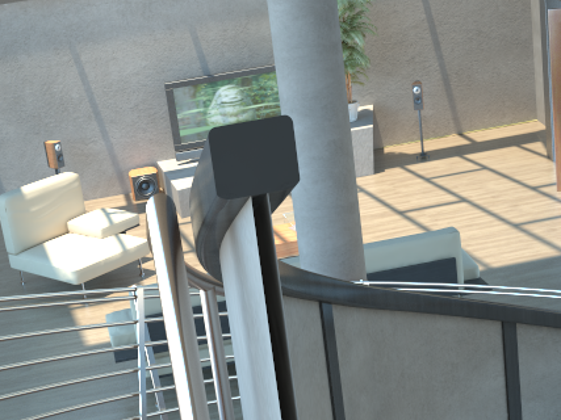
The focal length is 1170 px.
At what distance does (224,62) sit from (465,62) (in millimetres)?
3229

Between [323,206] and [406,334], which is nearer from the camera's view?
[406,334]

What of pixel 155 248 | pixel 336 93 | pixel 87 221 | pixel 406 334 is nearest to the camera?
pixel 155 248

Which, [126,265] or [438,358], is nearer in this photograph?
[438,358]

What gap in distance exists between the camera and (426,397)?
4854 mm

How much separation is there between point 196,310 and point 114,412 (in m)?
1.04

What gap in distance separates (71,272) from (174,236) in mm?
9842

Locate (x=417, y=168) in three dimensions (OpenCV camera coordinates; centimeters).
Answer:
(168, -51, 1450)

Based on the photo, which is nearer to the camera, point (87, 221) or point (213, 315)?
point (213, 315)

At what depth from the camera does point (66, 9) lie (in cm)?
1434

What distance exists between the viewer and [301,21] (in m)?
6.32

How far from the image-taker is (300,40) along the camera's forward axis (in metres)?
6.36

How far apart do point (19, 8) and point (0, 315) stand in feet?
15.0

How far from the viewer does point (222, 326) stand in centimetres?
894

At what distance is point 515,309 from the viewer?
213 inches

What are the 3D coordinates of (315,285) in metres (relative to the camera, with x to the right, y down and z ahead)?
(0.11, 0.23, 3.55)

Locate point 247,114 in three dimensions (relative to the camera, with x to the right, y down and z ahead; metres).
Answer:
(-0.42, -1.20, 14.75)

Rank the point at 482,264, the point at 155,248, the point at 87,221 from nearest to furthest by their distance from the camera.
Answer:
the point at 155,248 < the point at 482,264 < the point at 87,221

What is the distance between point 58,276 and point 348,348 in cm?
774

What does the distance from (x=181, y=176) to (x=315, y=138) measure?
781 centimetres

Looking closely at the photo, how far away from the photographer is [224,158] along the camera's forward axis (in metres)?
1.38

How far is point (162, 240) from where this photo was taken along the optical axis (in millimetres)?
1576

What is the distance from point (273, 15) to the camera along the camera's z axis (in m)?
6.40
